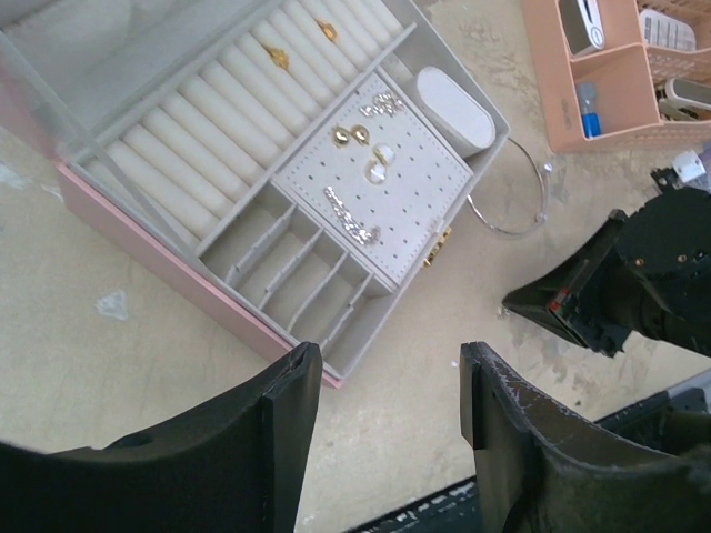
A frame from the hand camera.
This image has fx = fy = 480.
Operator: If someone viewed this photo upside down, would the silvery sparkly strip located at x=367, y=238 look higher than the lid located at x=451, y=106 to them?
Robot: yes
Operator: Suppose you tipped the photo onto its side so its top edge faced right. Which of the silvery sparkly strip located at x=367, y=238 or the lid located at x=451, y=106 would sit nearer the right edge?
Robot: the lid
